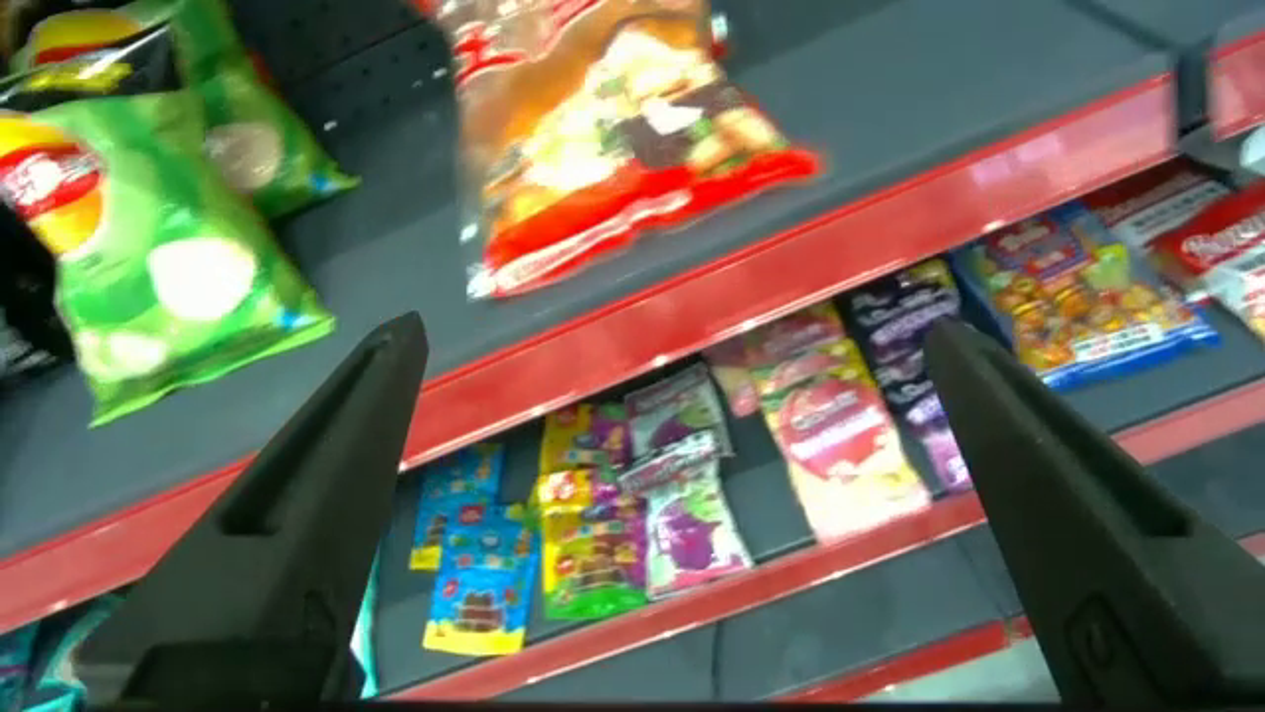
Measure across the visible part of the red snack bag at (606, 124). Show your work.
True span ~ 15.6 cm
Edges: (458, 149), (751, 100)
Span in pixels = sqrt((751 - 458)**2 + (149 - 100)**2) = 297 px
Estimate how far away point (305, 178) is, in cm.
46.9
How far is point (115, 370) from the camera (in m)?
0.375
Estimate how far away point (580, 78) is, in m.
0.313
